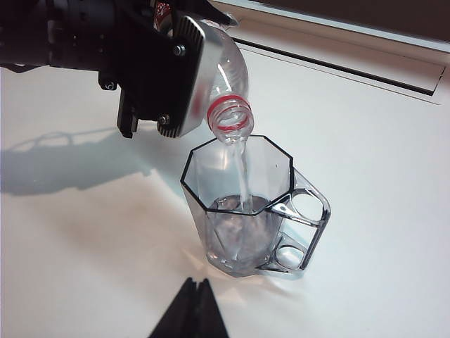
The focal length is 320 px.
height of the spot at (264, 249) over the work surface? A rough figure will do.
40 millimeters
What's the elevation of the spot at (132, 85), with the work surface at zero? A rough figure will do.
142 millimeters
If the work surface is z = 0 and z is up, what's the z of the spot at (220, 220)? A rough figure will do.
87 millimeters
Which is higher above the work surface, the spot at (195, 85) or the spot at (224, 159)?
the spot at (195, 85)
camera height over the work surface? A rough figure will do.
262 millimeters
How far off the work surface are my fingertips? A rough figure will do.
168 millimeters
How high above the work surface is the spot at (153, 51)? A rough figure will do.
168 millimeters
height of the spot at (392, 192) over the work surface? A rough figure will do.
0 millimeters
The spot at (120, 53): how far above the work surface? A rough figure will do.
160 millimeters
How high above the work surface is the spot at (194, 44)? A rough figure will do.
177 millimeters
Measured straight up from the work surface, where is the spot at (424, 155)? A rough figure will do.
0 millimeters
